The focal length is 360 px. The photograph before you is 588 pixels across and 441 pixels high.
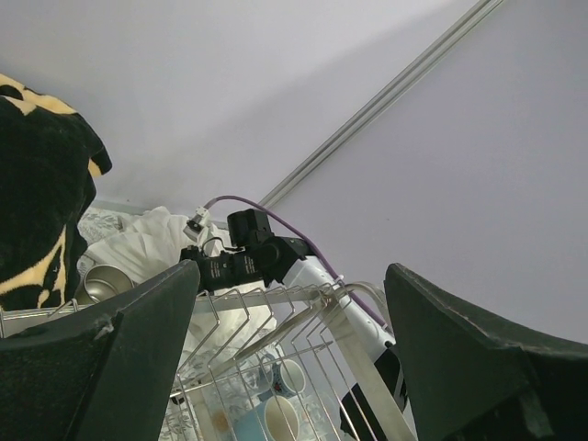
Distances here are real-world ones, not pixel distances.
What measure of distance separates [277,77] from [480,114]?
0.43 m

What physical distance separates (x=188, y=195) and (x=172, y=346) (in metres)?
0.80

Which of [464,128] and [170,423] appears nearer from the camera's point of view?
[170,423]

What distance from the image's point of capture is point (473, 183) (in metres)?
0.73

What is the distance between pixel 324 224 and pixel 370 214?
0.432 ft

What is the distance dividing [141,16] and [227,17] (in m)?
0.13

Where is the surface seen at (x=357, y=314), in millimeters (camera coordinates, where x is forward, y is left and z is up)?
(433, -74, -107)

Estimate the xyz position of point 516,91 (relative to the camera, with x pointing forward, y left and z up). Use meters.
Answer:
(0.703, -0.438, 0.268)

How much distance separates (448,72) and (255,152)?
470 mm

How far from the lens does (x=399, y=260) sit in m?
0.81

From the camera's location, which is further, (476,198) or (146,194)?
(146,194)

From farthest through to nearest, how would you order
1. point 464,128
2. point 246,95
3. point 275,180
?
1. point 275,180
2. point 464,128
3. point 246,95

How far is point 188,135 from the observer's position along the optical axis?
71.9 centimetres

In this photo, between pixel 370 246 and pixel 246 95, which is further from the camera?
pixel 370 246

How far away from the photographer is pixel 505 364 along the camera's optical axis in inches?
2.49

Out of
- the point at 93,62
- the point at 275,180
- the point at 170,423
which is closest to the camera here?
the point at 93,62

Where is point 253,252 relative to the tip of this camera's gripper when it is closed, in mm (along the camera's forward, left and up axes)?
(404, 63, -22)

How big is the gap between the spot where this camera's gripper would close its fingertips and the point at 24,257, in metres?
0.34

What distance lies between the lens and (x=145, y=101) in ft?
2.01

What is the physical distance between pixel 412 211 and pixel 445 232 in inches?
3.41

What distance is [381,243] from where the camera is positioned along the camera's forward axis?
0.84 m

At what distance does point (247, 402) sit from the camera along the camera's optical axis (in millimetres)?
702

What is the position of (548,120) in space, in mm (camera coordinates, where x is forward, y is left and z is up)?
(667, -474, 198)

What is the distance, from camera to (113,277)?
0.58 m

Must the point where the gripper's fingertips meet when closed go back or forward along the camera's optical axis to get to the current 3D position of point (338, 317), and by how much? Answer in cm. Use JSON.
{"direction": "forward", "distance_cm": 28.4}

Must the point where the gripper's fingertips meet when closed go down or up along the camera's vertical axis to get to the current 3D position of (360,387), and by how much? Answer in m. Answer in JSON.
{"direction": "down", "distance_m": 0.167}

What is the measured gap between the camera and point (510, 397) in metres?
0.06
